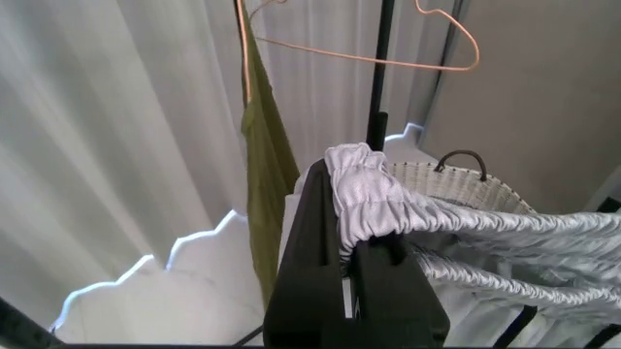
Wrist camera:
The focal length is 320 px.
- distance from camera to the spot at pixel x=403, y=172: 1033 millimetres
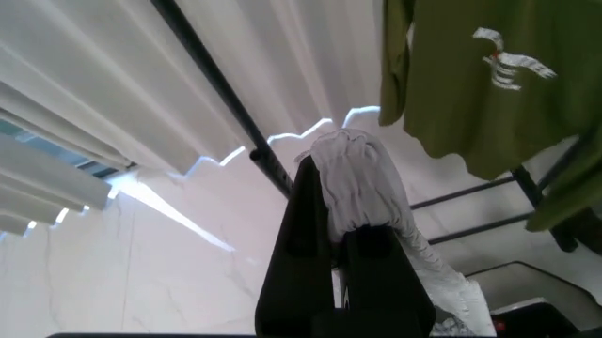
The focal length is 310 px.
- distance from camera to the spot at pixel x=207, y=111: 1239 millimetres
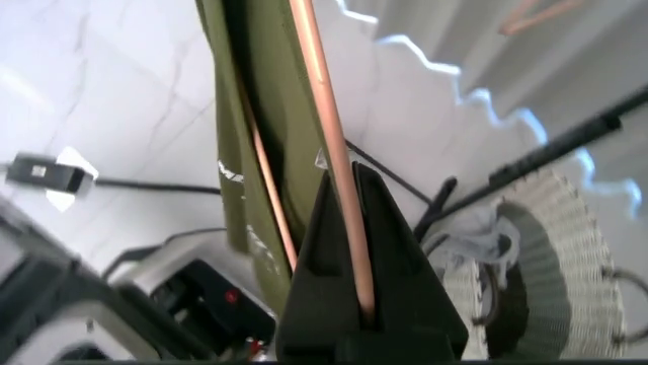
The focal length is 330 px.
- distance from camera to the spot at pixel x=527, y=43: 1015 millimetres
